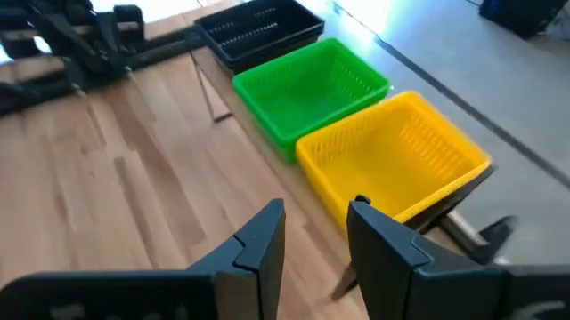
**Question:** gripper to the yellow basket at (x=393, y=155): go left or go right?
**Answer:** right

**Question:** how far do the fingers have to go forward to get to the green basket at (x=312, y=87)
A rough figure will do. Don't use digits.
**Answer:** thirteen inches

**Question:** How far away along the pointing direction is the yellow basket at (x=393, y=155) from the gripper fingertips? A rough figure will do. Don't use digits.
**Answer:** nine inches

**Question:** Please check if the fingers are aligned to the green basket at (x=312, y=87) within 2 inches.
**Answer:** yes

